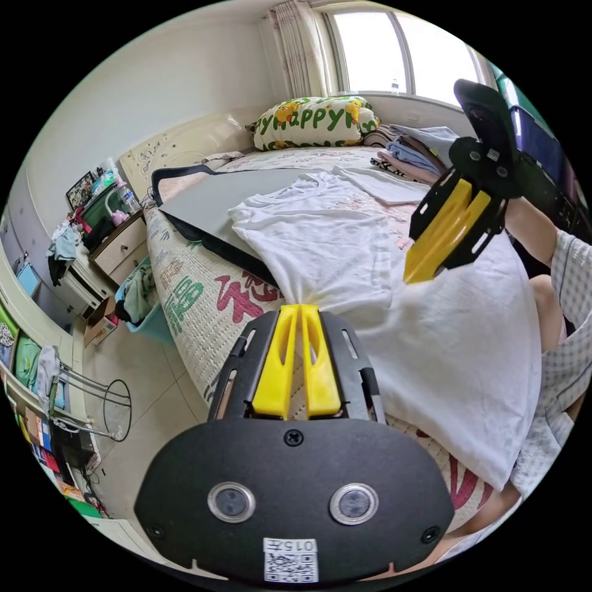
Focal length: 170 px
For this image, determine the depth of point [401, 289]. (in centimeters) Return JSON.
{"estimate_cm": 18.0}
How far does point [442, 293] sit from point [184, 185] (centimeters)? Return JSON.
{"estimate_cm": 147.6}
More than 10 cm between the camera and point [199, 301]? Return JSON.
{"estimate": true}
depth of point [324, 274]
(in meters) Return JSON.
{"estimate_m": 0.205}
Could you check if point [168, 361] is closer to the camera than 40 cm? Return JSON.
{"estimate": false}
